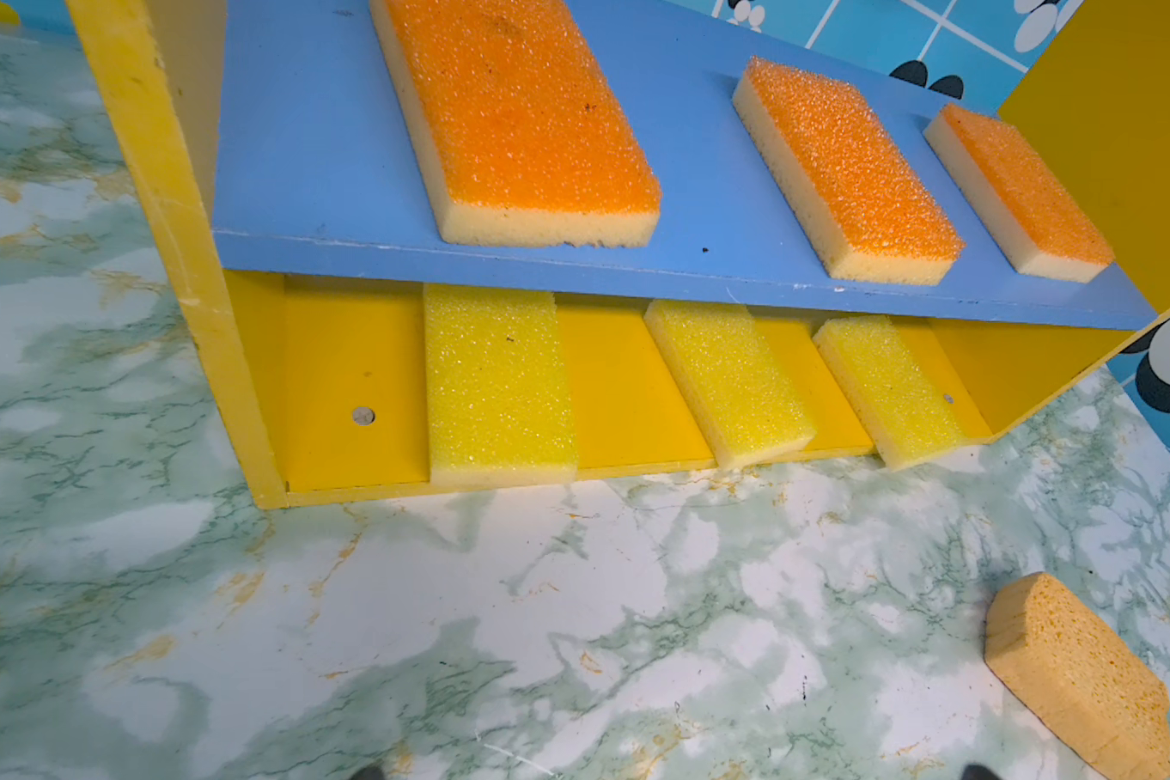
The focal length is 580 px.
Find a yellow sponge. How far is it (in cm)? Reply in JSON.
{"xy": [498, 385], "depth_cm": 29.1}
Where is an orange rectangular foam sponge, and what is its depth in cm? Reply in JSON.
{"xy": [533, 163], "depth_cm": 17.9}
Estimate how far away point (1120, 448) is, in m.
0.577
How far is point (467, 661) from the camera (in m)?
0.255
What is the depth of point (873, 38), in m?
0.552
